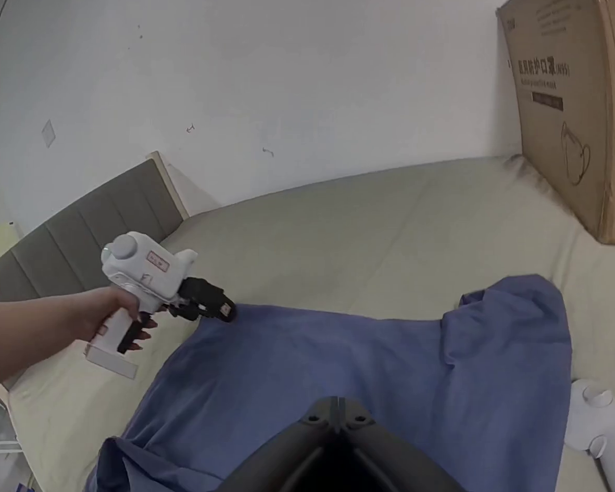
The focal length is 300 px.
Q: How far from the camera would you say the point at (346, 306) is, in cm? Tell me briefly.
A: Around 42.2 centimeters.
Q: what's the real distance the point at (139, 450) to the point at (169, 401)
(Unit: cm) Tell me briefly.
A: approx 10.2 centimeters
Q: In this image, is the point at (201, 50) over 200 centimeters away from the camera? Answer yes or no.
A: No
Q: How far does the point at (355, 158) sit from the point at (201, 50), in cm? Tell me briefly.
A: Somewhere around 77.6 centimeters.
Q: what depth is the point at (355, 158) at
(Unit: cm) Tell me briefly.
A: Approximately 104.8 centimeters.
